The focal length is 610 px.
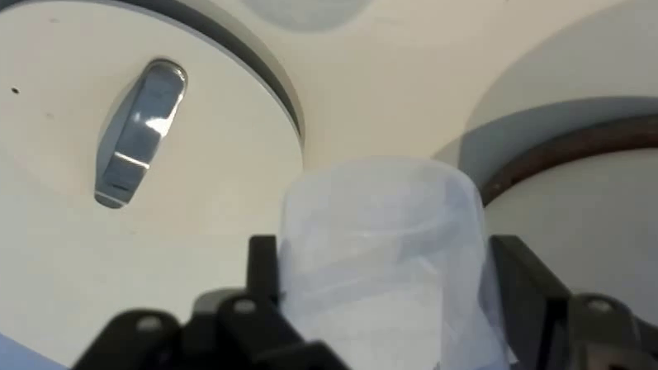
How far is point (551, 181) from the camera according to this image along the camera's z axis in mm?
311

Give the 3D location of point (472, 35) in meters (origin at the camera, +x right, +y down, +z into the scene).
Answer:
(0.064, -0.067, 0.284)

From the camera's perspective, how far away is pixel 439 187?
17.9 cm

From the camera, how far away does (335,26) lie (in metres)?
0.289

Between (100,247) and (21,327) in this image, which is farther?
(21,327)

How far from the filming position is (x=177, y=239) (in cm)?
47.4

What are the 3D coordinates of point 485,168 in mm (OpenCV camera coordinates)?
(88, -9, 355)

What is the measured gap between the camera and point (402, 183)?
0.180 meters

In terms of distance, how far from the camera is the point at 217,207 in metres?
0.398

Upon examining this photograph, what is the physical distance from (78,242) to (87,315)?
0.179m

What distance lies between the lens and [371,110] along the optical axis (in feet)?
1.082

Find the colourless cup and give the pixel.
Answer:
(393,285)

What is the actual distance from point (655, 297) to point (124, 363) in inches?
8.71

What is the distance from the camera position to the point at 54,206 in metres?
0.457

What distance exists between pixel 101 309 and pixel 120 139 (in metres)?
0.372

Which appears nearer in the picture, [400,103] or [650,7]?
[650,7]

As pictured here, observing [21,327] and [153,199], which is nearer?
[153,199]

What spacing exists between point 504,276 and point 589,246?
0.138 metres
